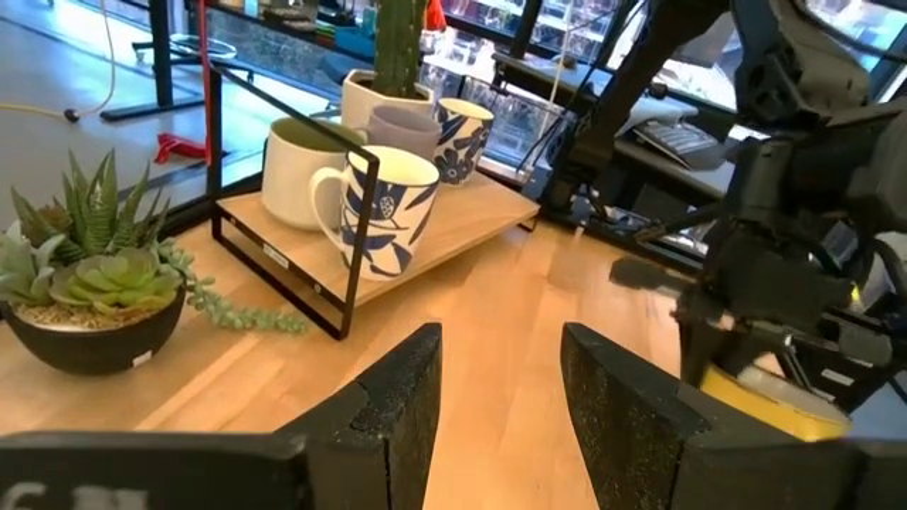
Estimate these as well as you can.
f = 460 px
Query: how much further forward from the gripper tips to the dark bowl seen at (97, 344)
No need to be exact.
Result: 16 cm
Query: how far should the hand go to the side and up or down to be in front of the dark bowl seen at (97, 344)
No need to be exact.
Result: Left 24 cm, down 10 cm
